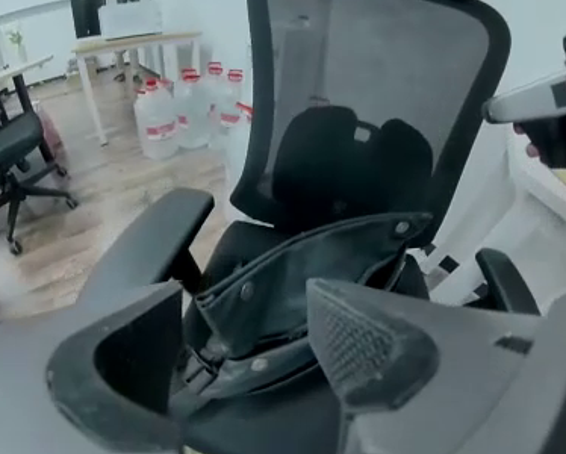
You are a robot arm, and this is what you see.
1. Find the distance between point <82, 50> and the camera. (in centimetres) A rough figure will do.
88 cm
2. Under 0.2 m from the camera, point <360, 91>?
no
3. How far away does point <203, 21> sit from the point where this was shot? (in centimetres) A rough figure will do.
145 cm
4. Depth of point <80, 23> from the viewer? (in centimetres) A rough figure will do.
120 cm
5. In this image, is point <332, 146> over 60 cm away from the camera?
no
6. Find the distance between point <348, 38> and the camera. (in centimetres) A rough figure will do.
33 cm
